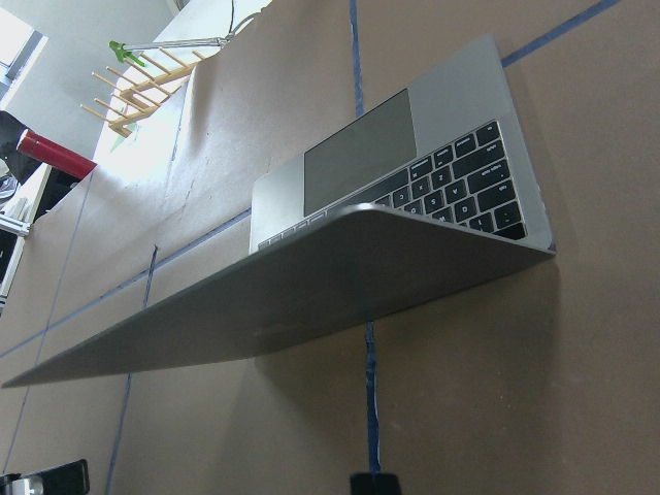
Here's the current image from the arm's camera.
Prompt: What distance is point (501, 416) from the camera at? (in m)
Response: 0.287m

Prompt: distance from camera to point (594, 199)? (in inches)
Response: 11.7in

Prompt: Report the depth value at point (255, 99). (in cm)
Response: 68.1cm

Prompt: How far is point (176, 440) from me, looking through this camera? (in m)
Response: 0.505m

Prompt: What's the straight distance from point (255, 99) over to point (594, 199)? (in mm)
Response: 505mm

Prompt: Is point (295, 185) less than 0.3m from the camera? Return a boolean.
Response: False

